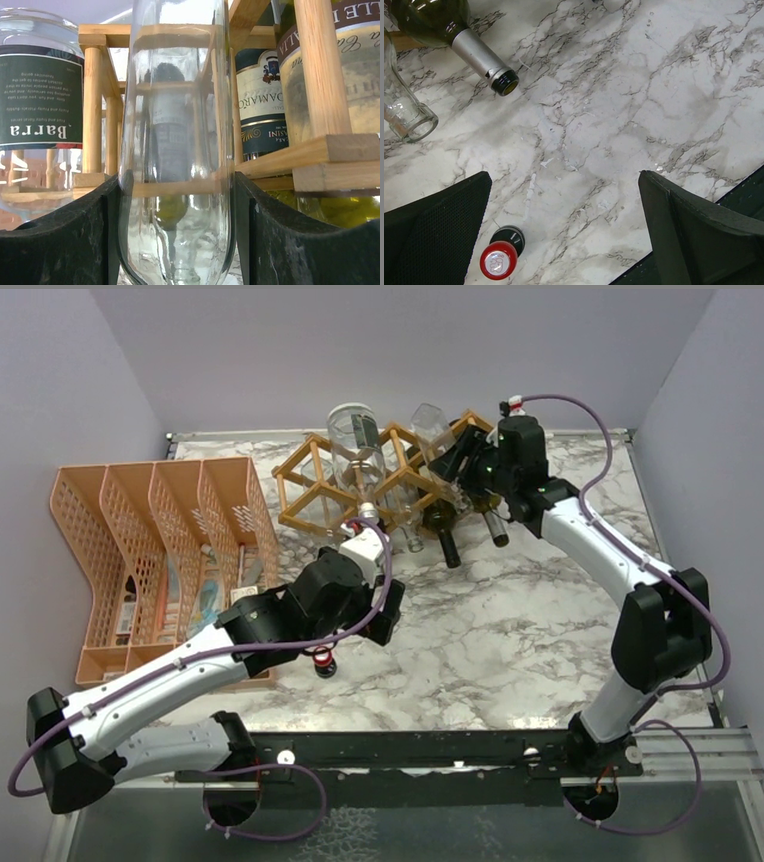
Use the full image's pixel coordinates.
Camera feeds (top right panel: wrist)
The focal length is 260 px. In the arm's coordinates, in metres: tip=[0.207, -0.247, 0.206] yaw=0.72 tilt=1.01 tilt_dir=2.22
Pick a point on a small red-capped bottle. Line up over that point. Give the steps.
Small red-capped bottle: at (499, 259)
Where the gripper would land: (553, 178)
Offset right in the image ≈ -0.053 m
Offset up in the image ≈ -0.079 m
Image right, in the arm's axes = (cos(yaw), sin(yaw)) = (cos(0.72), sin(0.72)) = (0.752, 0.659)
Image up, in the arm's axes = (-sin(yaw), cos(yaw)) = (-0.659, 0.752)
Move = offset right · image right + offset up · image up = -0.053 · (0.752, 0.659) + (-0.079) · (-0.659, 0.752) = (0.012, -0.094) m
Goal = tip + move = (0.207, -0.247) + (0.012, -0.094) = (0.219, -0.341) m
Length of the move = √(0.012² + (-0.094)²) = 0.095 m
Lined up to begin with (within 0.02 m)? 0.095 ≥ 0.02, so no
